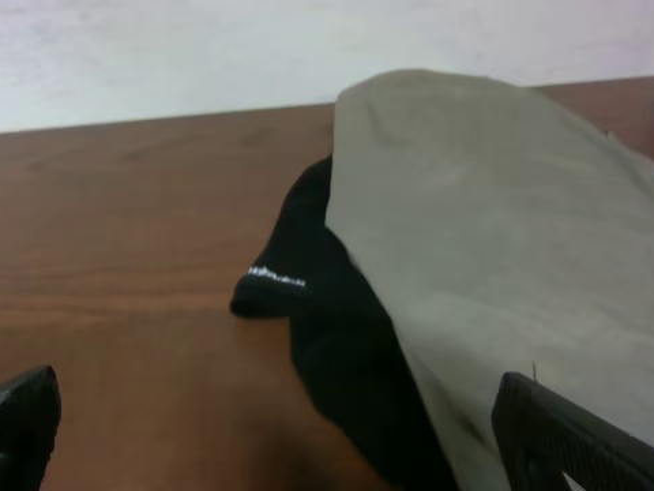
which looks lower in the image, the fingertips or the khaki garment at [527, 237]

The fingertips

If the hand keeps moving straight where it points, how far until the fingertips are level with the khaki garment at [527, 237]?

Approx. 171 mm

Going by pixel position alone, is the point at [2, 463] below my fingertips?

Yes

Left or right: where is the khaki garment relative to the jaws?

Right

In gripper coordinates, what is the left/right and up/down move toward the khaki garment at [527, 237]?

Right: 150 mm and down: 35 mm

